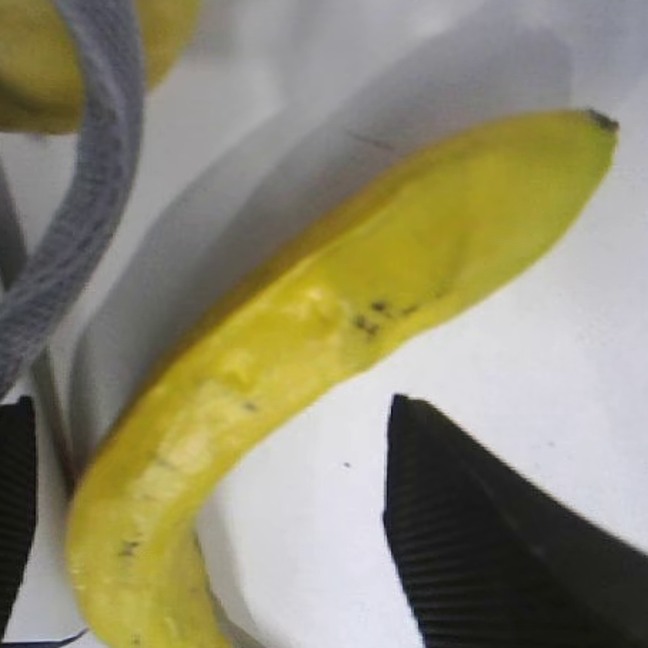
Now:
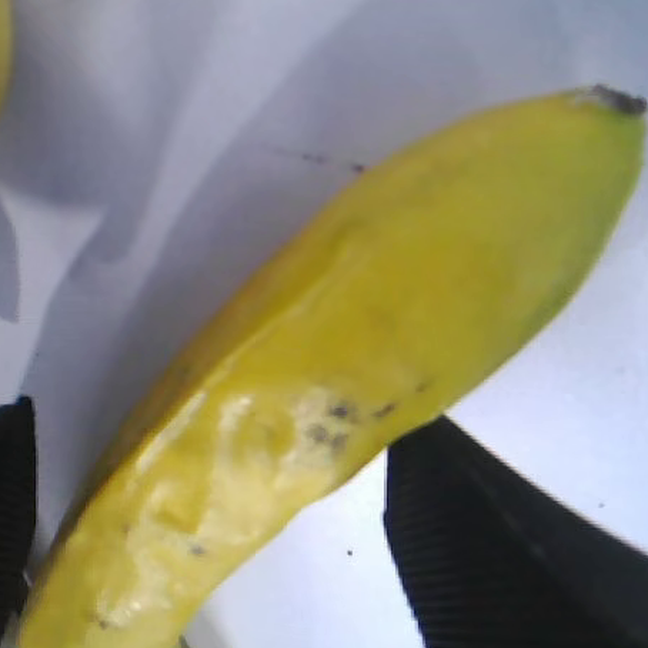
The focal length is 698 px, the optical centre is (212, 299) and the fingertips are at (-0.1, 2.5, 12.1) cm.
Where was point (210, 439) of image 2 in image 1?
[278, 319]
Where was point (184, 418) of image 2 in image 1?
[264, 301]
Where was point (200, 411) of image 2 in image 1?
[277, 297]
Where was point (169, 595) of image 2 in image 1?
[219, 444]
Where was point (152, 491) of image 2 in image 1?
[225, 356]
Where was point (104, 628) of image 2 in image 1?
[162, 466]
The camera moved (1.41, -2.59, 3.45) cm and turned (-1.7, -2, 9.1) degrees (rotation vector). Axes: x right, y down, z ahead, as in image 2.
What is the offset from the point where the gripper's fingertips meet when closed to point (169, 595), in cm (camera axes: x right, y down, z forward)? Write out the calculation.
Same point in image 1: (219, 444)
Lens distortion: small
Without the rotation = (219, 444) rotated by (1.7, 2, -9.1) degrees = (264, 418)
Shift in y = 418 − 595 = -177 px
Pixels from centre = 418 − 299 = 119 px
Depth = (focal length × move down − pixels from centre × move ahead) ÷ shift = (698 × (-2.59) − 119 × 3.45) ÷ (-177) = (-1807.82 − 410.55) ÷ (-177) = -2218.37 ÷ (-177) = 12.5 cm
Right of the camera = (x − centre x) × depth ÷ focal length = (169 − 212) × 12.5 ÷ 698 = -0.8 cm
Down from the camera = (y − centre y) × depth ÷ focal length = (595 − 299) × 12.5 ÷ 698 = 5.3 cm
Offset = (right, down, depth) − fingertips = (-0.8, 5.3, 12.5) − (-0.1, 2.5, 12.1) = (-0.7, 2.8, 0.4) cm
Between the fingers? no
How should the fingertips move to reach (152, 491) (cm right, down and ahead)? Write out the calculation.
Same point in image 1: (225, 356)
Lens distortion: small
Without the rotation = (225, 356) rotated by (1.7, 2, -9.1) degrees = (256, 331)
Shift in y = 331 − 491 = -160 px
Pixels from centre = 331 − 299 = 32 px
Depth = (focal length × move down − pixels from centre × move ahead) ÷ shift = (698 × (-2.59) − 32 × 3.45) ÷ (-160) = (-1807.82 − 110.4) ÷ (-160) = -1918.22 ÷ (-160) = 12.0 cm
Right of the camera = (x − centre x) × depth ÷ focal length = (152 − 212) × 12.0 ÷ 698 = -1.0 cm
Down from the camera = (y − centre y) × depth ÷ focal length = (491 − 299) × 12.0 ÷ 698 = 3.3 cm
Offset = (right, down, depth) − fingertips = (-1.0, 3.3, 12.0) − (-0.1, 2.5, 12.1) = (-0.9, 0.8, -0.1) cm
Between the fingers? yes
